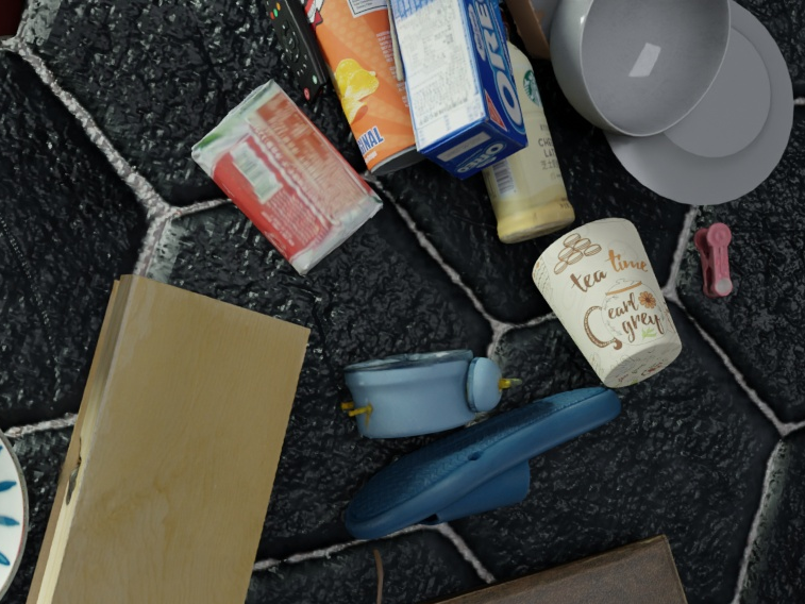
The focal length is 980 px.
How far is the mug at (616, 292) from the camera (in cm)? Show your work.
Endpoints: (572, 229), (647, 378)
Real size ≈ 12.0 cm
Apparent size = √((647 − 572)² + (378 − 229)²) = 167 px
Distance = focal length × real size ÷ apparent size = 980 × 12.0 ÷ 167 = 70.4 cm
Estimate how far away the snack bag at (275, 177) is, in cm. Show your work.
Endpoints: (227, 114), (344, 242)
Real size ≈ 12.0 cm
Apparent size = √((344 − 227)² + (242 − 114)²) = 173 px
Distance = focal length × real size ÷ apparent size = 980 × 12.0 ÷ 173 = 68.0 cm
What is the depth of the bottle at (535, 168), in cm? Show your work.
Endpoints: (509, 45), (562, 229)
Real size ≈ 13.8 cm
Apparent size = √((562 − 509)² + (229 − 45)²) = 191 px
Distance = focal length × real size ÷ apparent size = 980 × 13.8 ÷ 191 = 70.8 cm
